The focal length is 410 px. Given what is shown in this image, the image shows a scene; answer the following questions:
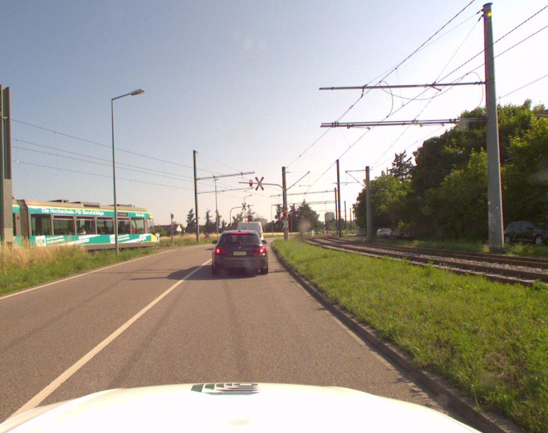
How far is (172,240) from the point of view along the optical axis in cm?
4039

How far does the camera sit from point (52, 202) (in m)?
23.2

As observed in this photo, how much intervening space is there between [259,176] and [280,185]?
2.12 meters

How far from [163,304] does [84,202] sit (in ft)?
69.4

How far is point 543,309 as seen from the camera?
17.1ft

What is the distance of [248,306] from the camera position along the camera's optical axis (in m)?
7.94

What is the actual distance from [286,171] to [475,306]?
3588cm

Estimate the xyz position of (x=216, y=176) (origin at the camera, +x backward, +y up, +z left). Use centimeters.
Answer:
(-4586, 444, 681)

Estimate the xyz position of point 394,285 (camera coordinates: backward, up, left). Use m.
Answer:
(-8.01, -1.29, -2.19)

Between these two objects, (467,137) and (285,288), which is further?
(467,137)

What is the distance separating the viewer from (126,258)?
62.7ft

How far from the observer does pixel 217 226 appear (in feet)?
186

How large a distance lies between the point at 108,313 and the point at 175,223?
113ft

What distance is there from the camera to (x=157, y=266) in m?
16.1

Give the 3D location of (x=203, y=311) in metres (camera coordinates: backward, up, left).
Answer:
(-7.30, -1.71, 1.33)

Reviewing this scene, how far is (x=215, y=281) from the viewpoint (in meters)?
11.6

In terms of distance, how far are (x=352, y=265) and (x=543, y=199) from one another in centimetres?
2189

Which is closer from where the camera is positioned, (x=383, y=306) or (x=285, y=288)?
(x=383, y=306)

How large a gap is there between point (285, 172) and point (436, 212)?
48.4ft

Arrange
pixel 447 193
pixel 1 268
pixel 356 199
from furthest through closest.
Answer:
1. pixel 356 199
2. pixel 447 193
3. pixel 1 268

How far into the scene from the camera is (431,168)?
42.8 metres

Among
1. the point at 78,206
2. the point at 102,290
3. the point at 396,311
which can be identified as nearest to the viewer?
the point at 396,311

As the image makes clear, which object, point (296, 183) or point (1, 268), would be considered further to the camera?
point (296, 183)
